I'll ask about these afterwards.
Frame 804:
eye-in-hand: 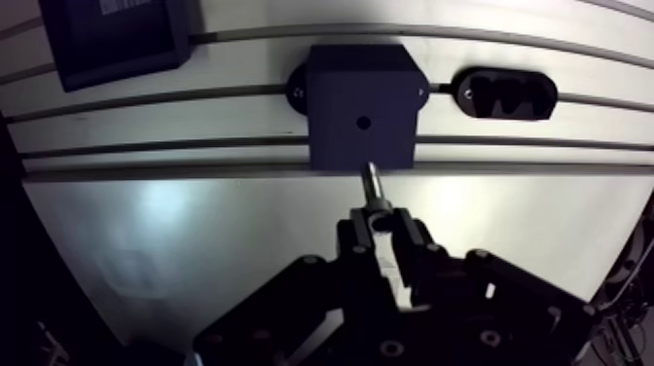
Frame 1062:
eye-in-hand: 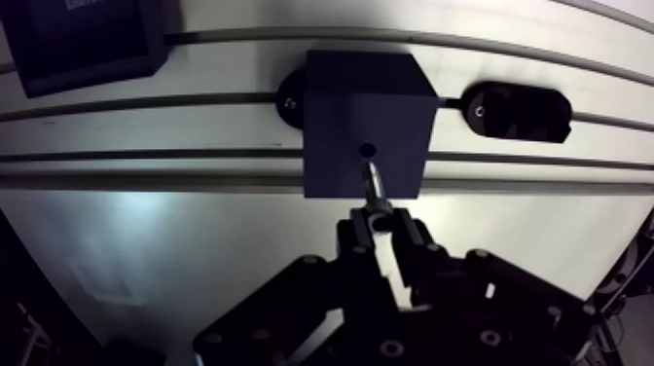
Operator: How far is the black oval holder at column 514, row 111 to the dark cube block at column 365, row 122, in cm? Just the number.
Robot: 12.5
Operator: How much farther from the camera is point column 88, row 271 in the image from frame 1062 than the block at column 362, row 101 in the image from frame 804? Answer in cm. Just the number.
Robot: 16.1
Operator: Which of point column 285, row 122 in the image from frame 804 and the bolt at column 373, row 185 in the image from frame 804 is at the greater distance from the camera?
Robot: point column 285, row 122 in the image from frame 804
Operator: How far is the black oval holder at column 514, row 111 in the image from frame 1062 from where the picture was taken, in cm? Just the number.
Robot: 24.0
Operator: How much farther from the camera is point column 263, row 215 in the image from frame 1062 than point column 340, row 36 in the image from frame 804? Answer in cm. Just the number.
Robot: 5.4
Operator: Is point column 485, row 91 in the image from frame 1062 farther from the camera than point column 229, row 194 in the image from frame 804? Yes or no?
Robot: no
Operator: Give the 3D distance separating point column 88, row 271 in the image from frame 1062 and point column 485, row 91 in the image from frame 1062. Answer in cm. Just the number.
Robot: 47.0
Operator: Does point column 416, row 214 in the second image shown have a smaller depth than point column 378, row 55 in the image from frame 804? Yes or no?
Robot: no
